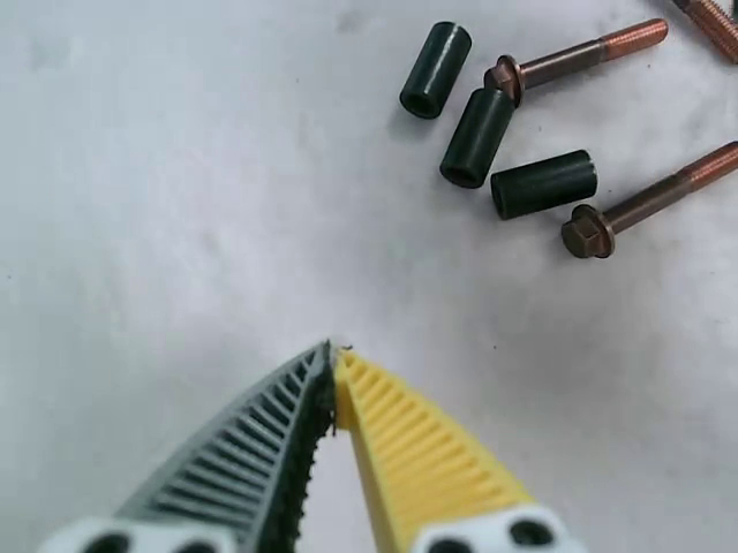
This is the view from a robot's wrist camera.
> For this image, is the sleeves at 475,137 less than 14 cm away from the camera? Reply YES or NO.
NO.
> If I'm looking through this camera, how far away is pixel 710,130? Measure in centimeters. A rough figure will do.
18 cm.
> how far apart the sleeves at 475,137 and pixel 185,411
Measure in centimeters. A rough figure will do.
14 cm.
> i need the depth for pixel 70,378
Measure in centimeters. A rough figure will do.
19 cm.
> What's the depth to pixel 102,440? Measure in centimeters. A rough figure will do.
18 cm.
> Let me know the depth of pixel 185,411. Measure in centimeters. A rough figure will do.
18 cm.
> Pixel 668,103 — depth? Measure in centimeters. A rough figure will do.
19 cm.
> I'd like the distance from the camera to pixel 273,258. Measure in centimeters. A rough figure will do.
19 cm.
